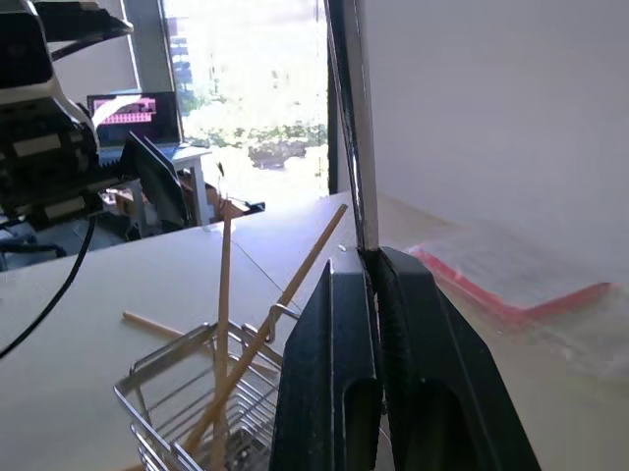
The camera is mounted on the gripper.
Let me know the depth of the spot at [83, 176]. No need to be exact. 8 inches
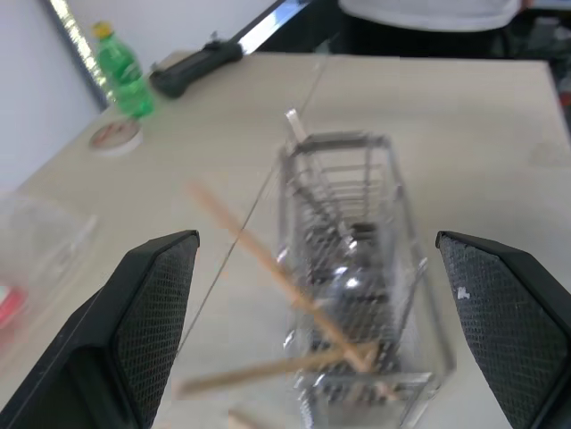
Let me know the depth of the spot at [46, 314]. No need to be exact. 15 inches
